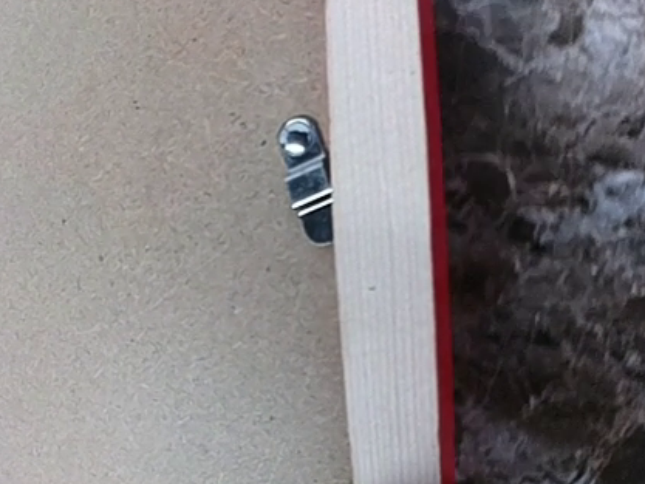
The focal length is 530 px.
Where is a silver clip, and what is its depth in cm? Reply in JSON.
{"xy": [302, 146], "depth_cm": 9.2}
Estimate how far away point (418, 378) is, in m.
0.081
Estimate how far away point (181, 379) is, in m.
0.099
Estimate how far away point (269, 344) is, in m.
0.096
